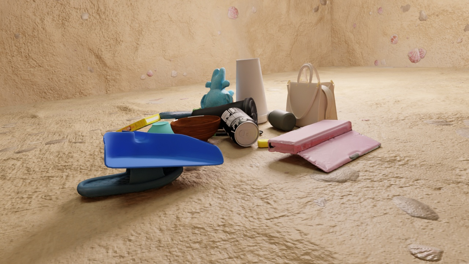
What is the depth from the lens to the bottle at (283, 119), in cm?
107.4
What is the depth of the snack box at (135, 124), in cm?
115.7
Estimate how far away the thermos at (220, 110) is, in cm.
111.3
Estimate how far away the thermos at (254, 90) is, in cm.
119.6
